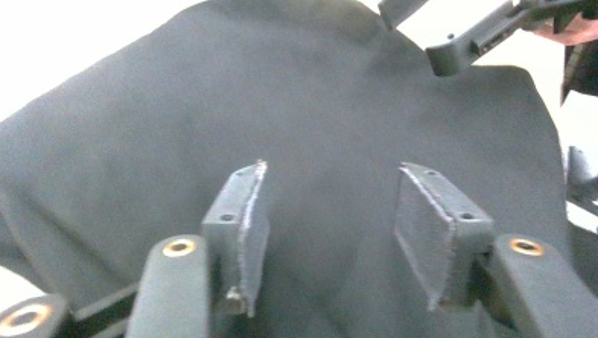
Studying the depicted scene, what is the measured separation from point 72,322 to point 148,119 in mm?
166

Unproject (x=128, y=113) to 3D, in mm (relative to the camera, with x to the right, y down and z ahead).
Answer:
(-105, -34, 203)

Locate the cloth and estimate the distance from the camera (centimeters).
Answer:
(207, 101), 22.3 centimeters

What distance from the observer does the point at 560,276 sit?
0.196 ft

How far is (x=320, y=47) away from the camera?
27.7cm

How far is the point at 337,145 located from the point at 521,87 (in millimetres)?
193

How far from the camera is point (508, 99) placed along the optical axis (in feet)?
0.920

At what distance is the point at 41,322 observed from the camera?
0.178ft

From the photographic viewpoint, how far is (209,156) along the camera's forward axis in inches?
8.12

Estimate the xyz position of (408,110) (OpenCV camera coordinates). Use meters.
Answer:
(0.087, -0.046, 0.260)

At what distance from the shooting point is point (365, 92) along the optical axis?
0.262 metres

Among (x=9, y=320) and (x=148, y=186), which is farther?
(x=148, y=186)

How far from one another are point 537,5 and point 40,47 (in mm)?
302

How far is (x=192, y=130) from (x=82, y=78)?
79mm

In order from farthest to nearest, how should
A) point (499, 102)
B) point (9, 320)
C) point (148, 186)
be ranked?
point (499, 102)
point (148, 186)
point (9, 320)

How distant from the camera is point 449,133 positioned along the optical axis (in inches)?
9.96

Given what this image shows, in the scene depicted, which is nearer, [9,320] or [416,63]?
[9,320]

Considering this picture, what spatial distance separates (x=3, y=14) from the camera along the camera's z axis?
0.229 m
